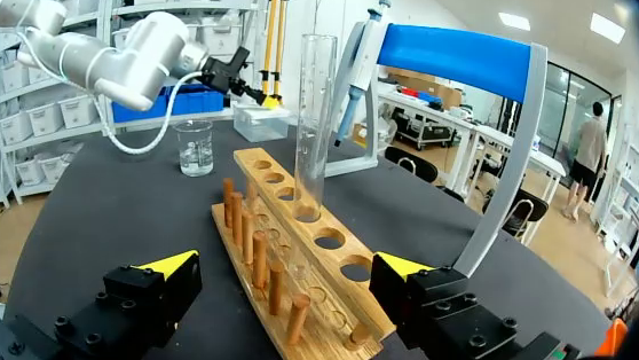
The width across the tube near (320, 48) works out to 2 centimeters.
